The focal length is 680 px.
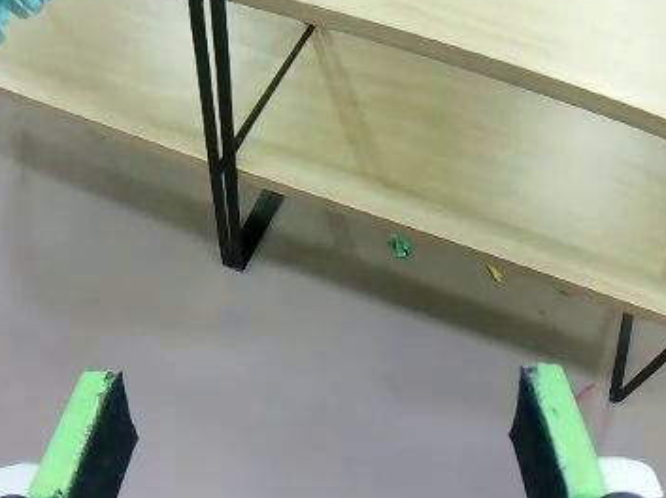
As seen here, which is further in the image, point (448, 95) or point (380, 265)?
point (380, 265)

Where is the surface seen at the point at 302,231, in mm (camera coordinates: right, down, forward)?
(-31, -18, 701)

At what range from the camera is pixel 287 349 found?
632mm

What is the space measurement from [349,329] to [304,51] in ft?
0.873

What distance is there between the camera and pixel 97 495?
11.3 cm

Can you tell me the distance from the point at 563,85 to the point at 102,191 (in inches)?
20.45

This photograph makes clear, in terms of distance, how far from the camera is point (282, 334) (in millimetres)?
639

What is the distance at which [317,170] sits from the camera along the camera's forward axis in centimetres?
54.0

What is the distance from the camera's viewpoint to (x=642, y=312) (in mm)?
493

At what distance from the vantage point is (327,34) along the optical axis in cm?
63.6

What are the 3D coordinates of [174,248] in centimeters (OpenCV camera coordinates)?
(-16.1, 0.0, 68.0)

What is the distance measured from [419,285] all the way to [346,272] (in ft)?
0.245

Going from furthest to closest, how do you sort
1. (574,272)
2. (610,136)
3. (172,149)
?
1. (610,136)
2. (172,149)
3. (574,272)

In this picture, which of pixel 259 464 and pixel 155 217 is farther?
pixel 155 217

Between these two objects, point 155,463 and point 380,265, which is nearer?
point 155,463

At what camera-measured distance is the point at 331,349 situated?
0.634 meters

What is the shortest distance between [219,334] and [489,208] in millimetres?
278

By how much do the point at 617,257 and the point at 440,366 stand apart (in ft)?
0.661

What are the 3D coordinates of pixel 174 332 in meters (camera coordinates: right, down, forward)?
(-0.150, 0.081, 0.632)

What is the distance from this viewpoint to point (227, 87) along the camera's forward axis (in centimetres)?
46.1

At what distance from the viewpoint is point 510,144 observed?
22.41 inches

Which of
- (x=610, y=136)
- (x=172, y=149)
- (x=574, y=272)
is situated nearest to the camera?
(x=574, y=272)

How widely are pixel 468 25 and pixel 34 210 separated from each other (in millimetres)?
522
